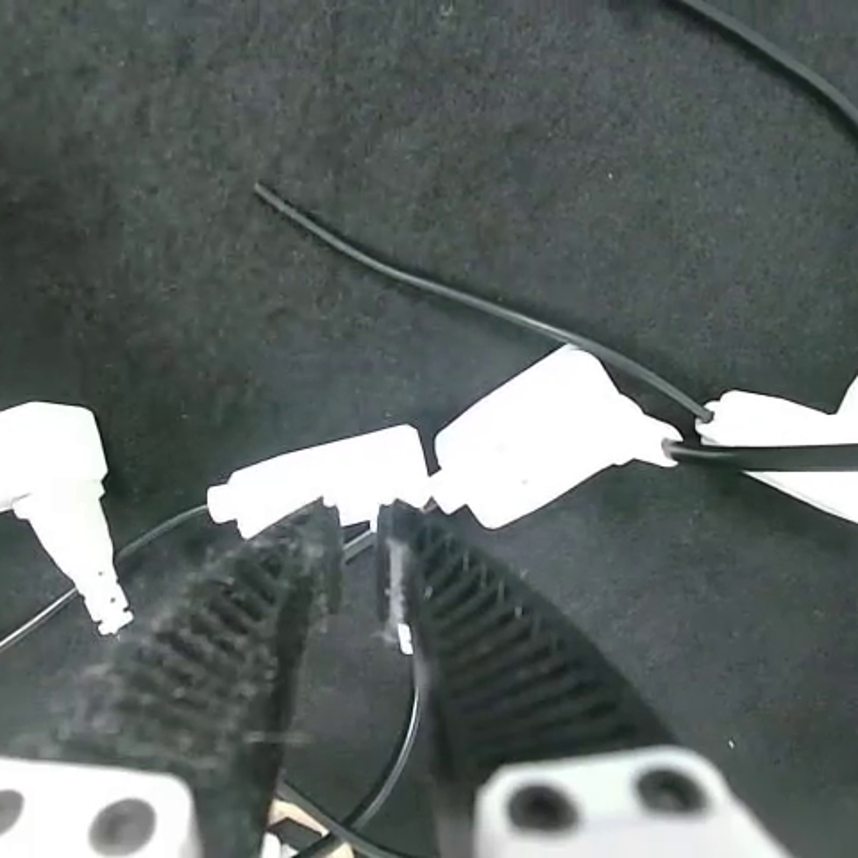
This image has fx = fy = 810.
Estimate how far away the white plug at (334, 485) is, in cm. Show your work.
Physical span ≈ 5.8 cm
Edges: (211, 515), (425, 463)
Span in pixels = √((425 - 211)² + (515 - 463)²) = 220 px
Depth = focal length · physical span / span in pixels = 810 · 5.8 / 220 = 21.4 cm
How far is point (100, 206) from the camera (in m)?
0.21
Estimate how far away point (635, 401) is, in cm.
22.6
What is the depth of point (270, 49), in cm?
20.2
